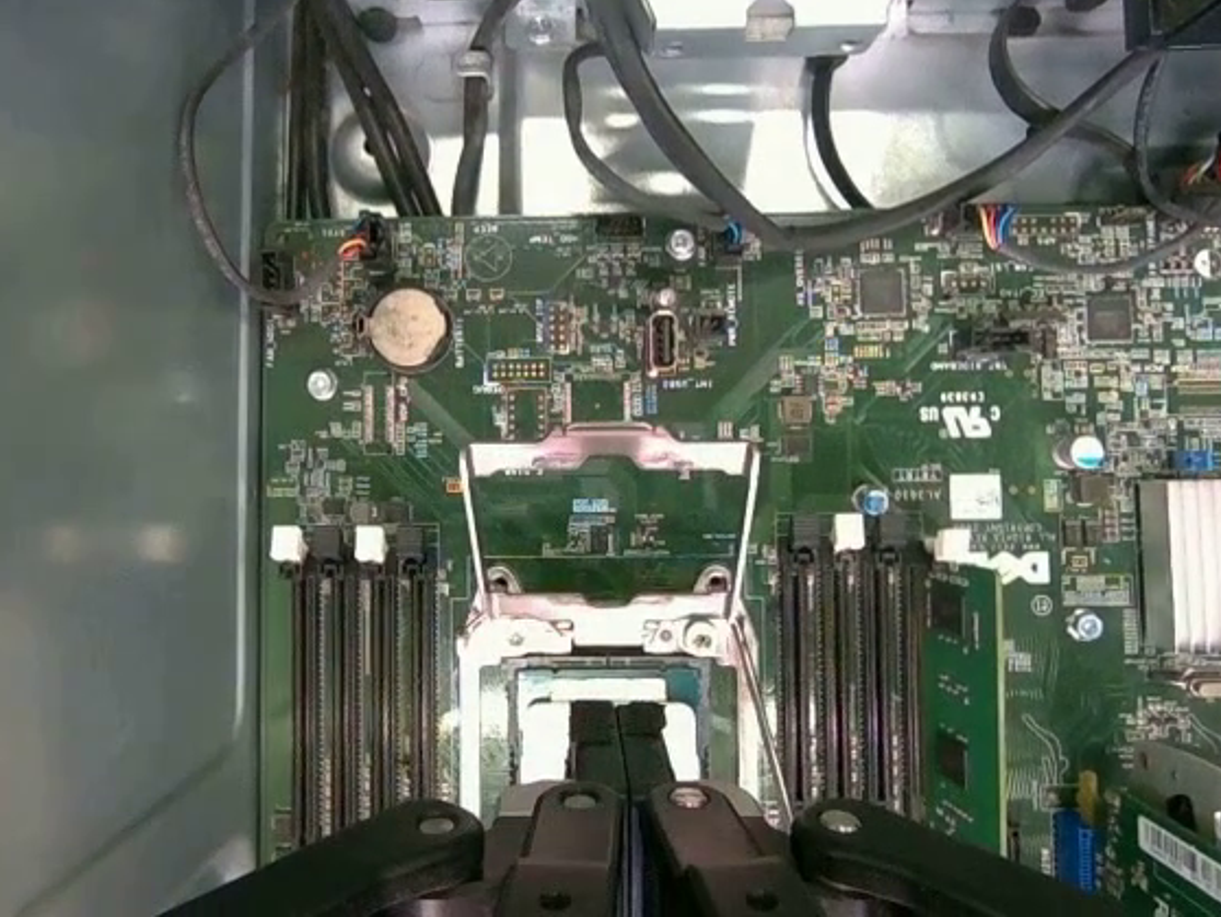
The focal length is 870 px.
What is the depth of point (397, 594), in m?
0.22
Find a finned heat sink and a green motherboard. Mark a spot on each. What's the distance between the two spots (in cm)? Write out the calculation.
Finned heat sink: at (1204, 567), depth ≈ 20.9 cm
Green motherboard: at (900, 370), depth ≈ 22.3 cm
Offset in the image plane ≈ 8.5 cm
Depth offset = 22.3 − 20.9 = 1.4 cm
Distance = √(offset in the image plane² + depth offset²) = √(8.5² + 1.4²) = 8.6 cm
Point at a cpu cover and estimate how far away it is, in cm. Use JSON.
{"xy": [611, 454], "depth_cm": 22.3}
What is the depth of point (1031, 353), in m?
0.22
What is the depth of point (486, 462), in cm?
21.9
